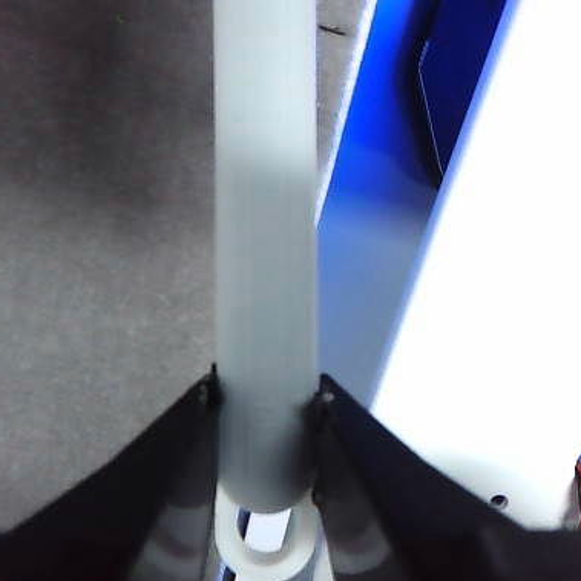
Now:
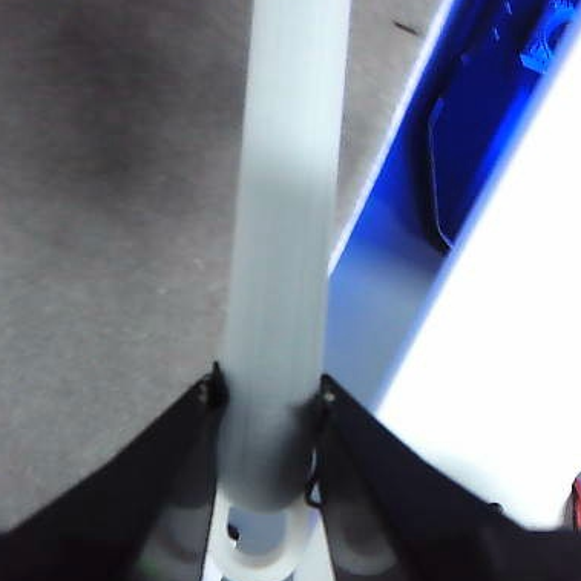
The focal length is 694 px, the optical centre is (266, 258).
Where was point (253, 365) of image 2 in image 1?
moved
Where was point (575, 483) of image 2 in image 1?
[578, 466]
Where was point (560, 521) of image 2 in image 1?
[568, 504]
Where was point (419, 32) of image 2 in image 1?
[347, 32]
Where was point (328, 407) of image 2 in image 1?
on the gripper
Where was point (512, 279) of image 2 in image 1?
[484, 272]
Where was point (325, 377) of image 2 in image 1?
on the gripper
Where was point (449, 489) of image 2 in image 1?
on the gripper
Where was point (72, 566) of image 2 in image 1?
on the gripper
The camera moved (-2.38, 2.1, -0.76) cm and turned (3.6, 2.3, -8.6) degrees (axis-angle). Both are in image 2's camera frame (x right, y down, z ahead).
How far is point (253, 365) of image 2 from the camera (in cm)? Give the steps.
Same point in image 1: it moved, so can't triangulate
Depth by eye ≈ 11.8 cm
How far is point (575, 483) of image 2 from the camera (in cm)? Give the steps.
Same point in image 1: (578, 466)
Lens distortion: small
Corrected for the turn = (578, 466) rotated by (-3.6, -2.3, 8.6) degrees = (514, 554)
Parallax in y = 554 - 483 = 71 px
Pixels from centre = 554 - 258 = 296 px
Depth = (focal length * move down - pixels from centre * move ahead) / parallax = (694 * 2.1 - 296 * (-0.76)) / 71 = (1457.4 - (-224.96)) / 71 = 1682.36 / 71 = 23.7 cm
